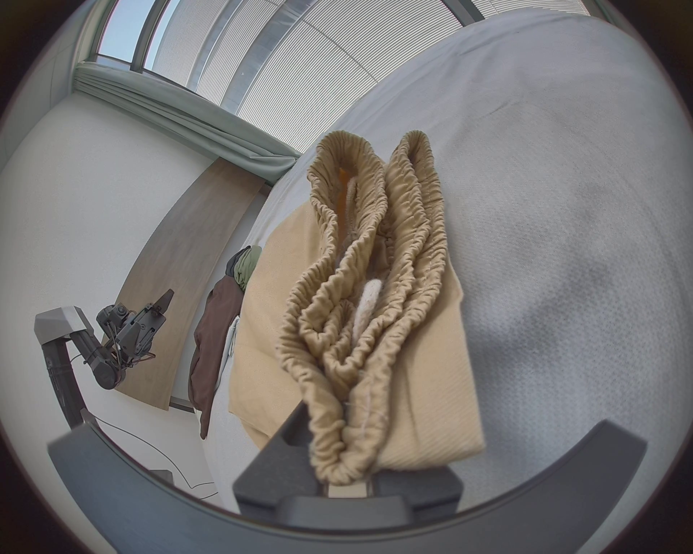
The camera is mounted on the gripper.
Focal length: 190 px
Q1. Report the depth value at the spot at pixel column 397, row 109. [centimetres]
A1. Maybe 22.7 centimetres.

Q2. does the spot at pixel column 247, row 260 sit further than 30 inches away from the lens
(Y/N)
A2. N

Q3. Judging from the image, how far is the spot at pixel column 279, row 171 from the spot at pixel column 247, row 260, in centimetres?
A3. About 94.4 centimetres.

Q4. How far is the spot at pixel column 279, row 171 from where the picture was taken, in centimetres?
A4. The spot at pixel column 279, row 171 sits about 107.6 centimetres away.

